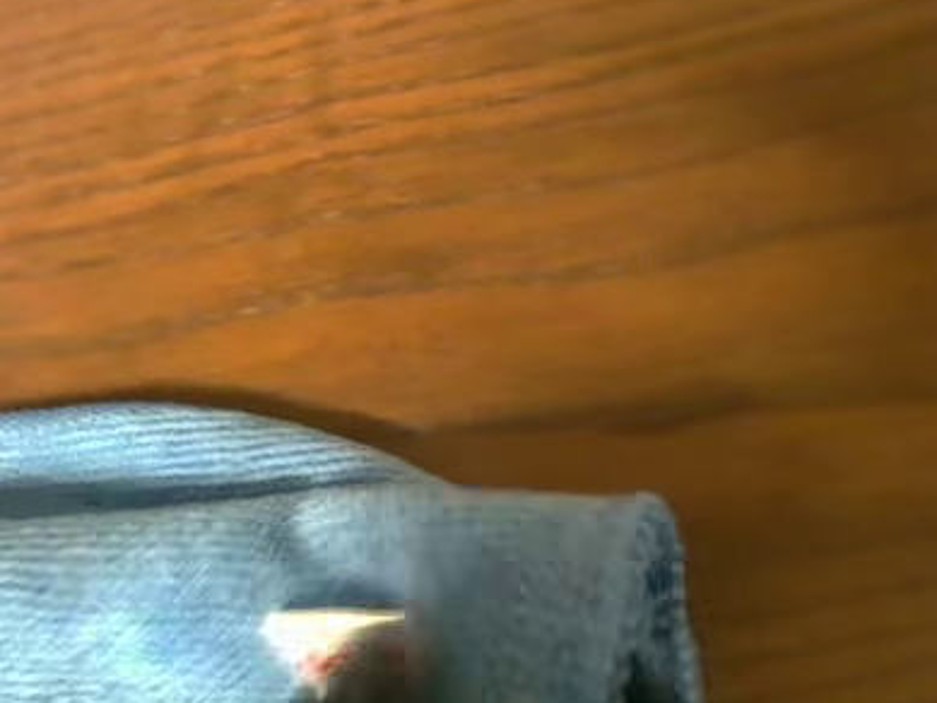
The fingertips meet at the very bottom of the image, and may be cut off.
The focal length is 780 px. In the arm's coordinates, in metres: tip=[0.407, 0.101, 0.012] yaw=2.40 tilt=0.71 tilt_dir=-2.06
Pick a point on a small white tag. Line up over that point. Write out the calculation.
Small white tag: pixel (333, 631)
Spot straight below the gripper: (472, 699)
Offset right in the picture: about -0.022 m
Offset up in the picture: about 0.007 m
Picture right, in the arm's axes = (cos(yaw), sin(yaw)) = (cos(2.40), sin(2.40)) = (-0.737, 0.675)
Picture up, in the arm's axes = (-sin(yaw), cos(yaw)) = (-0.675, -0.737)
Move = offset right * picture right + offset up * picture up = -0.022 * (-0.737, 0.675) + 0.007 * (-0.675, -0.737) = (0.011, -0.020) m
Goal = tip + move = (0.407, 0.101) + (0.011, -0.020) = (0.418, 0.081) m
Length of the move = sqrt(0.011^2 + (-0.020)^2) = 0.023 m
Lined up already (within 0.02 m)? 0.023 >= 0.02, so no
